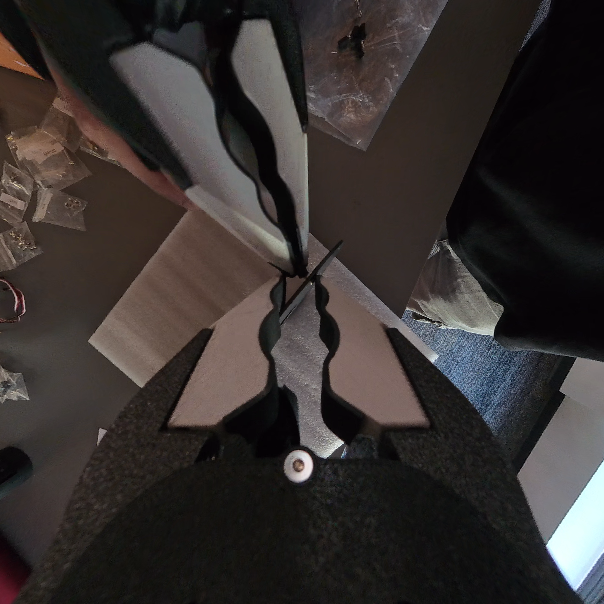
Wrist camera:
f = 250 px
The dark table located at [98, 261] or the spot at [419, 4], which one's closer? The spot at [419, 4] is nearer the lens.
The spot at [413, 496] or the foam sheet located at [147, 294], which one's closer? The spot at [413, 496] is nearer the lens.
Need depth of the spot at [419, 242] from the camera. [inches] Its depth is about 10 inches.
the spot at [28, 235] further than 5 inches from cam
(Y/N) Y
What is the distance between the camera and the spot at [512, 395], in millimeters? I'd estimate 1363 millimeters.
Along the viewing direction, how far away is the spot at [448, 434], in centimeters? It's about 6 centimeters away.
